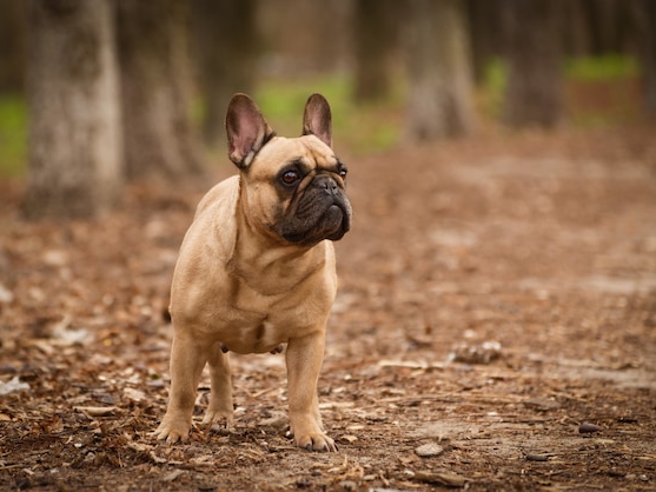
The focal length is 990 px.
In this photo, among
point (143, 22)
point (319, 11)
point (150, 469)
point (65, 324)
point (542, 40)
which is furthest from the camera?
point (319, 11)

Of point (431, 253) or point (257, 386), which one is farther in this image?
point (431, 253)

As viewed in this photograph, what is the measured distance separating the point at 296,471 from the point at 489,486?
90 centimetres

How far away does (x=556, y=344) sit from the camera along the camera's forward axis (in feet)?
25.1

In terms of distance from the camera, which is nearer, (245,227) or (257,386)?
(245,227)

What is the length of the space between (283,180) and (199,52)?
83.7ft

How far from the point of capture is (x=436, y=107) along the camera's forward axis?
21390 mm

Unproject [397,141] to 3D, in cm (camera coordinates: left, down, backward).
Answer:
(-158, -238, -2257)

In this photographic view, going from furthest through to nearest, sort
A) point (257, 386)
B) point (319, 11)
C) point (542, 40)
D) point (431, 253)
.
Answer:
point (319, 11) → point (542, 40) → point (431, 253) → point (257, 386)

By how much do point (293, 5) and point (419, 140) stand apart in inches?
1387

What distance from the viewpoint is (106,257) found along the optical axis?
1051cm

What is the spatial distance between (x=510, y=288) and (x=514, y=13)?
621 inches

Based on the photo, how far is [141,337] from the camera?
7.76 m

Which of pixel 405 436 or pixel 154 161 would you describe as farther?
pixel 154 161

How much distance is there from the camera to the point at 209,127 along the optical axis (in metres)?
22.4

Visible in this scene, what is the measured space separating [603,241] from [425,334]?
5.12 meters

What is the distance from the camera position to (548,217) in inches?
549

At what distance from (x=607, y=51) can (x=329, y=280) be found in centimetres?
3610

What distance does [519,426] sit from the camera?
5.56 m

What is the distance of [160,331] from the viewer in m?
7.97

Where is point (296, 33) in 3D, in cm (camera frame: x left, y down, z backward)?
(187, -1253, -5826)

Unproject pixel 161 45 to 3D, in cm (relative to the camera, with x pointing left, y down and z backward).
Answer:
(248, -299, -1471)

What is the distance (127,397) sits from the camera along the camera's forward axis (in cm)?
602
